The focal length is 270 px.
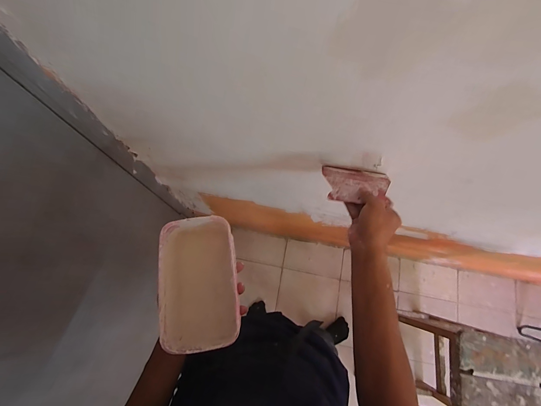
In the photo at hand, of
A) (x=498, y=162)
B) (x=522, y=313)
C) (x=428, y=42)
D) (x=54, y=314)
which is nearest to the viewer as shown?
(x=428, y=42)

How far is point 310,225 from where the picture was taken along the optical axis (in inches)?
45.07

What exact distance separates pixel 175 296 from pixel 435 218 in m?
0.66

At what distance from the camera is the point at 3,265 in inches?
14.64

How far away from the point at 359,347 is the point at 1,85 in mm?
612

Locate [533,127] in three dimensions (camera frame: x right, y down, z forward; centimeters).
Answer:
(31.4, -9.0, 32.1)

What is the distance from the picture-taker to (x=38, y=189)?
432mm

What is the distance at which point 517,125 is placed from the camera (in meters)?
0.32

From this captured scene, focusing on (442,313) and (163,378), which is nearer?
(163,378)

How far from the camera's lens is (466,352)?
2.108 ft

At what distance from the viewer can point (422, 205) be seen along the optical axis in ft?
2.06

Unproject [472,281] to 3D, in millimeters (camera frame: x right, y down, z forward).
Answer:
(991, 383, 1317)

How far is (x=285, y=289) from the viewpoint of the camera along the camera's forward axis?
4.300 ft

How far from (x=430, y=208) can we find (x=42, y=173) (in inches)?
30.73

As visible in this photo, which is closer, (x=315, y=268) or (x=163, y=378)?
(x=163, y=378)

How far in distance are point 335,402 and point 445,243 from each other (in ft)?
2.44

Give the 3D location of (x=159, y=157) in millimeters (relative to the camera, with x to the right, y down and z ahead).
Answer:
(-270, -111, 651)

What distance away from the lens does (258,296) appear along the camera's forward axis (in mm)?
1292

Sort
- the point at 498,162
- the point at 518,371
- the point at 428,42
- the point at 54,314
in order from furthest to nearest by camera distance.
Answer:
the point at 518,371
the point at 54,314
the point at 498,162
the point at 428,42

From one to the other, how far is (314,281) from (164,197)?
83.1cm

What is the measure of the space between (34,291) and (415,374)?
4.937 ft

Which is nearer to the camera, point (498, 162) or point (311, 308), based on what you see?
point (498, 162)

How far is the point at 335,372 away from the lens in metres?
0.47
